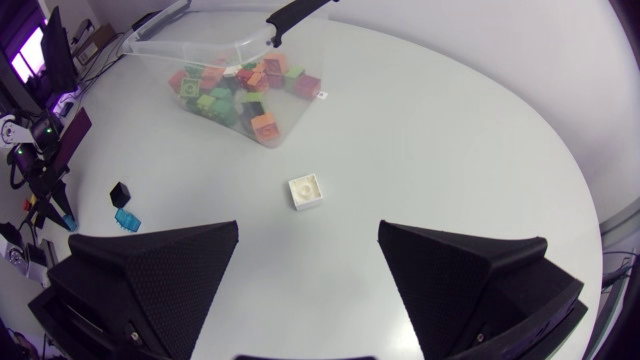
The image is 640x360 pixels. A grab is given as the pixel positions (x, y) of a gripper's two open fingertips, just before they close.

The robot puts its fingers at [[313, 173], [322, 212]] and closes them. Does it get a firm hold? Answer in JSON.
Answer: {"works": true}

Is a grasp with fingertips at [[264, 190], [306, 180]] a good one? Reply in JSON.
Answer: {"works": false, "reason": "finger_hits_object"}

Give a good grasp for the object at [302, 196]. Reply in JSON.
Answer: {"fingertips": [[285, 201], [328, 188]]}

